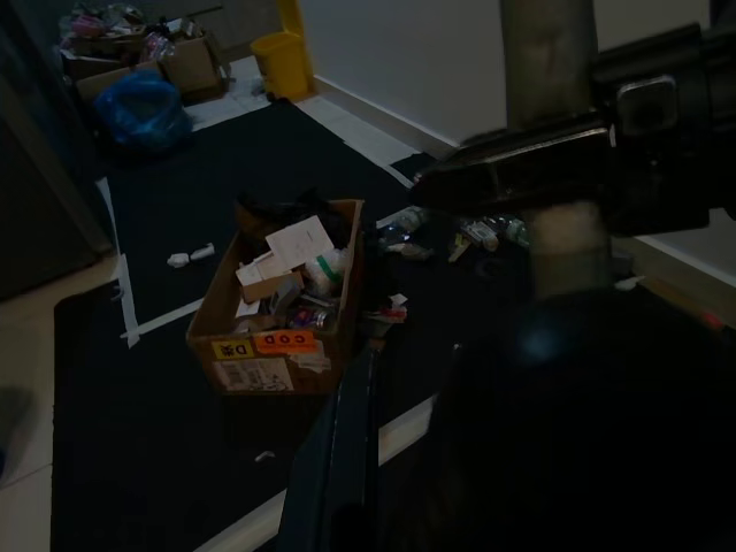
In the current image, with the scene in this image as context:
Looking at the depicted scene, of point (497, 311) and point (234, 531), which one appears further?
point (497, 311)

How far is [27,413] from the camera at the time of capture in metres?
1.045

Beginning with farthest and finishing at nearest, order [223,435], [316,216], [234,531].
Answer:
[316,216] → [223,435] → [234,531]

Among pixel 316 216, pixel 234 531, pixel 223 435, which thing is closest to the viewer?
pixel 234 531

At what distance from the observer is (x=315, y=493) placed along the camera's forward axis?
0.072m

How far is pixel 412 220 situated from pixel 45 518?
1.051m

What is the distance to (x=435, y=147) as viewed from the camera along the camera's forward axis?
164.2 cm

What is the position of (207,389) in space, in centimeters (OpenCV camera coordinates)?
(-35.8, 25.2, 102.1)

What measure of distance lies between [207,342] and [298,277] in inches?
10.02

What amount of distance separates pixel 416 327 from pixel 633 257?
0.533 m

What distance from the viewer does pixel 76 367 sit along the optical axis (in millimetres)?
1129

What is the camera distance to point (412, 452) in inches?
33.10

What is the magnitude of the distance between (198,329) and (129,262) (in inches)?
26.22

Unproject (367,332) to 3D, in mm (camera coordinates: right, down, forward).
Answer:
(-8, 133, 1064)

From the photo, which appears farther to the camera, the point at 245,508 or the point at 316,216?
the point at 316,216

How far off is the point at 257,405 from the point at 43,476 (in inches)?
16.97

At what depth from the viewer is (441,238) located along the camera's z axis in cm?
130.7

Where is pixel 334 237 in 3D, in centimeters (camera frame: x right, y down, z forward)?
(-8.9, -8.9, 113.0)

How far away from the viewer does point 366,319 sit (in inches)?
42.57

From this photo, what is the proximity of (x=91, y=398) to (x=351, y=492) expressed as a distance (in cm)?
118.2

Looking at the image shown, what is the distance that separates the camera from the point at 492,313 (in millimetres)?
1068

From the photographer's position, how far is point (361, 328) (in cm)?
107.0
